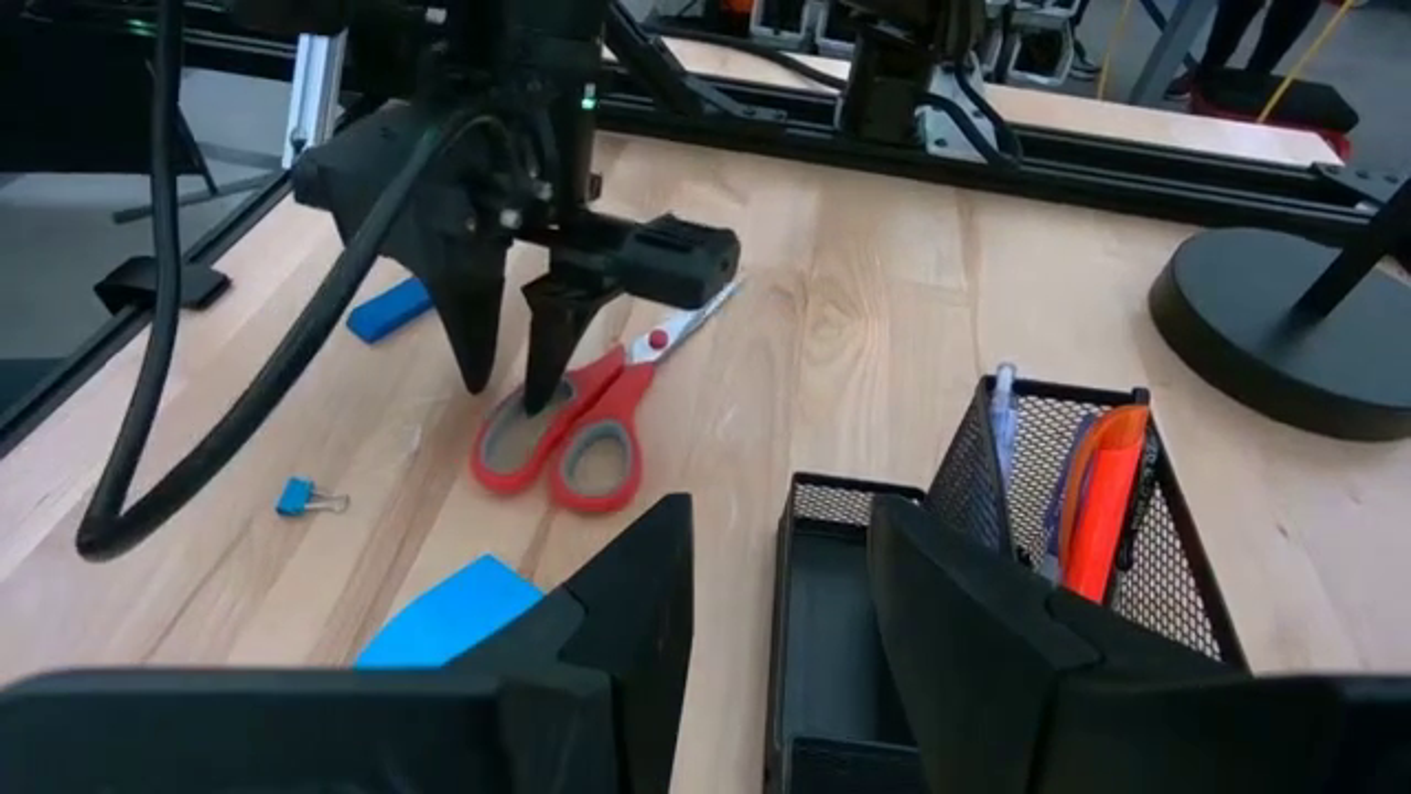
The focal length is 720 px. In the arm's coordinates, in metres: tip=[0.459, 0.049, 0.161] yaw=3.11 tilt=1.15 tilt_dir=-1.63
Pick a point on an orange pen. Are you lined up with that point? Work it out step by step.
Orange pen: pixel (1103, 497)
Where the gripper would land, going straight down: below the image
Offset right in the image ≈ 0.111 m
Offset up in the image ≈ 0.065 m
Image right, in the arm's axes = (cos(yaw), sin(yaw)) = (cos(3.11), sin(3.11)) = (-1.000, 0.032)
Image up, in the arm's axes = (-sin(yaw), cos(yaw)) = (-0.032, -1.000)
Move = offset right × image right + offset up × image up = 0.111 × (-1.000, 0.032) + 0.065 × (-0.032, -1.000) = (-0.113, -0.061) m
Goal = tip + move = (0.459, 0.049) + (-0.113, -0.061) = (0.346, -0.012) m
Length of the move = √((-0.113)² + (-0.061)²) = 0.128 m
Lined up (within 0.02 m)? 0.128 ≥ 0.02, so no
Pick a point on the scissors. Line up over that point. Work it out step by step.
Scissors: pixel (616, 411)
Where the gripper would land, going straight down: below the image
Offset right in the image ≈ -0.045 m
Offset up in the image ≈ 0.167 m
Image right, in the arm's axes = (cos(yaw), sin(yaw)) = (cos(3.11), sin(3.11)) = (-1.000, 0.032)
Image up, in the arm's axes = (-sin(yaw), cos(yaw)) = (-0.032, -1.000)
Move = offset right × image right + offset up × image up = -0.045 × (-1.000, 0.032) + 0.167 × (-0.032, -1.000) = (0.040, -0.168) m
Goal = tip + move = (0.459, 0.049) + (0.040, -0.168) = (0.499, -0.119) m
Length of the move = √(0.040² + (-0.168)²) = 0.173 m
Lined up before the move (within 0.02 m)? 0.173 ≥ 0.02, so no
